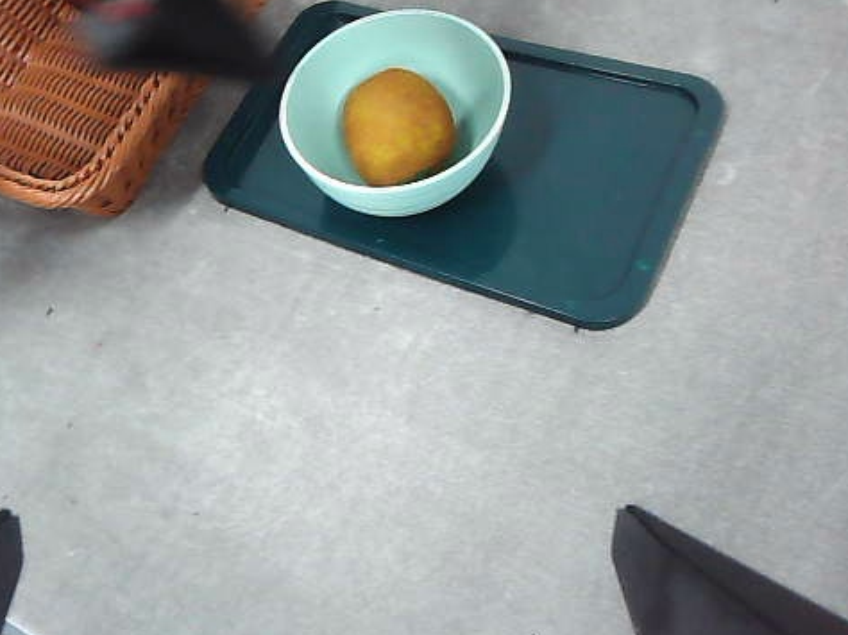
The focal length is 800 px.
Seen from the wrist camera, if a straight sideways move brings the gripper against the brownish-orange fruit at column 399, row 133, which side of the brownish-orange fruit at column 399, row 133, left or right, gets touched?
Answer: Left.
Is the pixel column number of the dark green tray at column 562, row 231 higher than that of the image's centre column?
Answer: Yes.
